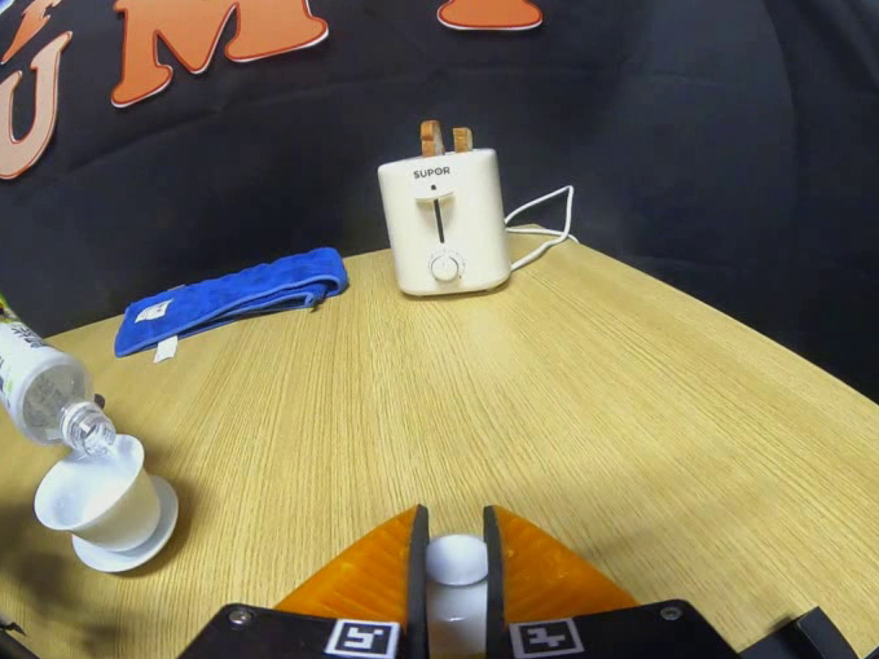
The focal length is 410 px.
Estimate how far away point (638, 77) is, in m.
0.550
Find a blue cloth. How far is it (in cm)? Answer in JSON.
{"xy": [228, 297], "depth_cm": 49.8}
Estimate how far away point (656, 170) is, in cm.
61.8
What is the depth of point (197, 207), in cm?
55.8
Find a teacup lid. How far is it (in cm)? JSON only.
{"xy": [455, 563], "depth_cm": 11.0}
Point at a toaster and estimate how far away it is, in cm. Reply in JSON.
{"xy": [447, 220], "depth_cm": 40.9}
